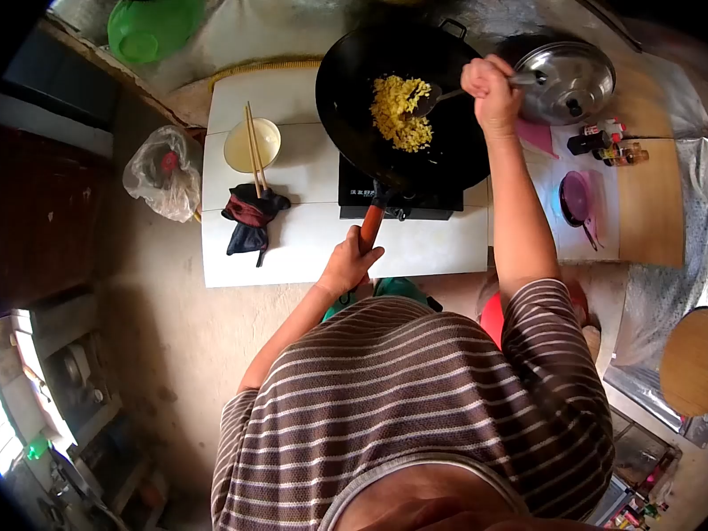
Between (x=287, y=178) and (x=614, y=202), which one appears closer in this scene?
(x=287, y=178)

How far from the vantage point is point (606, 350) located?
91.4cm

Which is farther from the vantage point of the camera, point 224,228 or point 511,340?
point 224,228

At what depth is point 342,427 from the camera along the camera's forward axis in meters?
0.20

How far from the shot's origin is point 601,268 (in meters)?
0.99

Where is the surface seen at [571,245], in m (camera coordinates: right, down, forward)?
(0.749, -0.079, 0.726)

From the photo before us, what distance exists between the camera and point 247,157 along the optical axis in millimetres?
559

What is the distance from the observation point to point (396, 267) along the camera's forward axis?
0.71m

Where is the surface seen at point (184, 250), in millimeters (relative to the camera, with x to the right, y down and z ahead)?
(-982, -97, 1359)

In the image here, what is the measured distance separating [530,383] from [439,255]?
1.823 ft

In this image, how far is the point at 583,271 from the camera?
112.7 cm

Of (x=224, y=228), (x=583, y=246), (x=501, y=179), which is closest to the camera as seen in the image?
(x=501, y=179)

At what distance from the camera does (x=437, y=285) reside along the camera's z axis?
1.55 metres

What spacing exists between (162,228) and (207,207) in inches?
39.04

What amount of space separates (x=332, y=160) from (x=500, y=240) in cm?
49.8

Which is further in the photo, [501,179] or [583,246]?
[583,246]

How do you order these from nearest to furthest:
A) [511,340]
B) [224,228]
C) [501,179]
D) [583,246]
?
1. [511,340]
2. [501,179]
3. [224,228]
4. [583,246]

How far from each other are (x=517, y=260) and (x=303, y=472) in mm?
342

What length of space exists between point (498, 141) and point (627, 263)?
4.182ft

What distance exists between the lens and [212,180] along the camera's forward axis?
615 millimetres

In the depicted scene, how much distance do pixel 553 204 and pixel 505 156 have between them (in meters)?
0.62

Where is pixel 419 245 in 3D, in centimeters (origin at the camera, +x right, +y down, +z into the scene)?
(17.6, -5.4, 72.0)

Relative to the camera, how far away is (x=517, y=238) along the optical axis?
1.003ft
